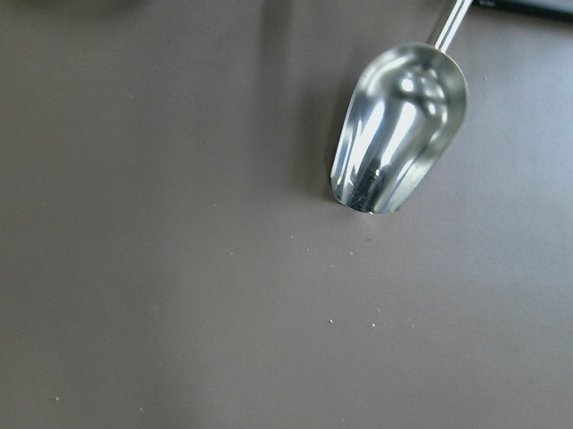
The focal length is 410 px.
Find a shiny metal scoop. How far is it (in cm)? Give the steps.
Pixel: (406, 109)
Opposite edges: (372, 213), (433, 30)
Size in the image = sqrt((433 - 372)^2 + (213 - 30)^2) = 193 px
True size: about 17.1 cm
Depth = focal length * true size / size in the image = 410 * 17.1 / 193 = 36.3 cm
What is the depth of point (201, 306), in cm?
34.8
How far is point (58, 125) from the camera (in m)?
0.337
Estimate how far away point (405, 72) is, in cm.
35.2
